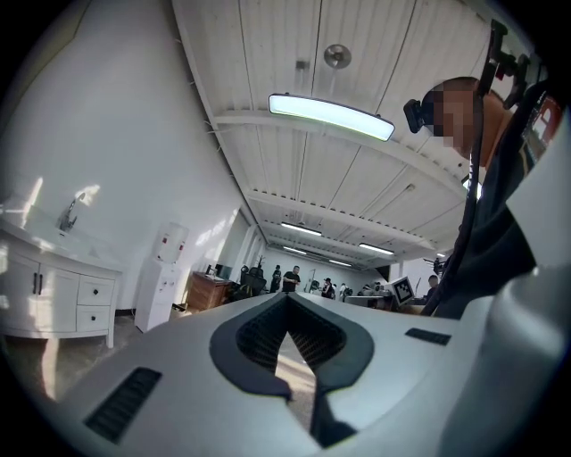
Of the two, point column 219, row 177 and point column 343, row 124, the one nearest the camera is point column 343, row 124.
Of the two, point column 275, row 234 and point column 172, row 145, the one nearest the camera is point column 172, row 145.
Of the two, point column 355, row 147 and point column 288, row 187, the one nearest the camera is point column 355, row 147.
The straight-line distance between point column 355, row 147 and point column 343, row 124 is 68 cm.
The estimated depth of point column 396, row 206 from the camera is 229 cm.
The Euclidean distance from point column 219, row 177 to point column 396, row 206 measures 353 cm.
